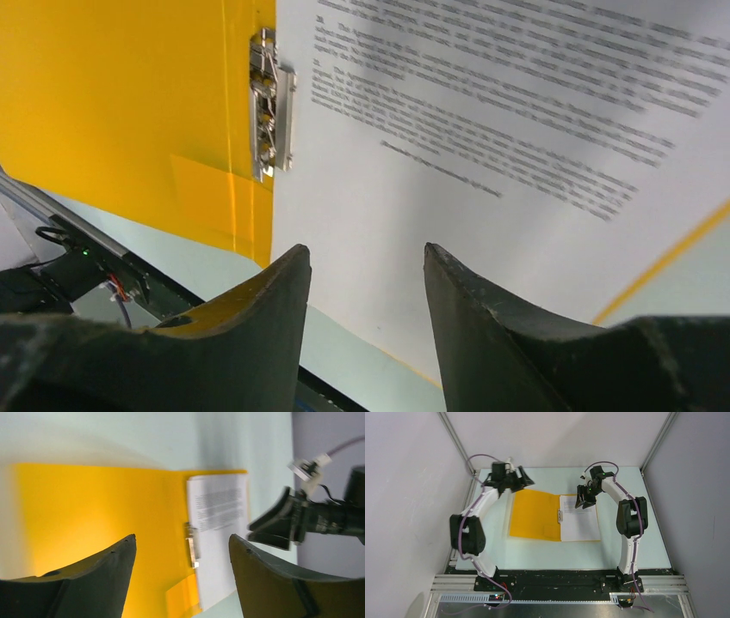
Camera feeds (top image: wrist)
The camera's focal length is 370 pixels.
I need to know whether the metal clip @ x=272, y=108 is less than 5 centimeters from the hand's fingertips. No.
